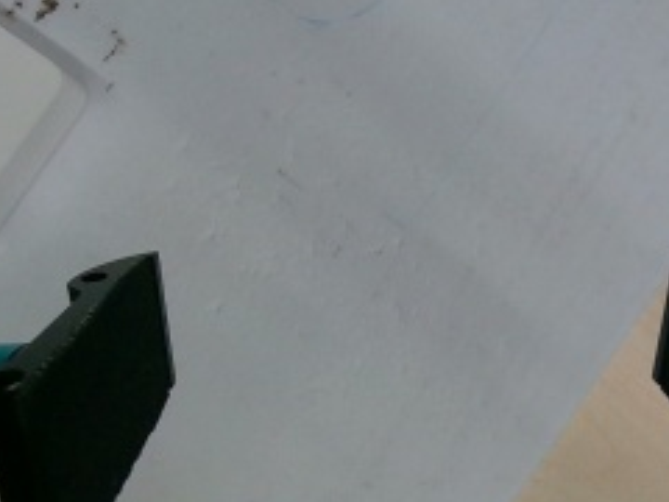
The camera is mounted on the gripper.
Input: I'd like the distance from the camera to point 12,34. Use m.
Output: 0.247
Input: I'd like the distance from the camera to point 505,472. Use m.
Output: 0.288
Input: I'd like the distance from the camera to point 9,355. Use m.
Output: 0.076
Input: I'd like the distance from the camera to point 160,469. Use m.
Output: 0.276
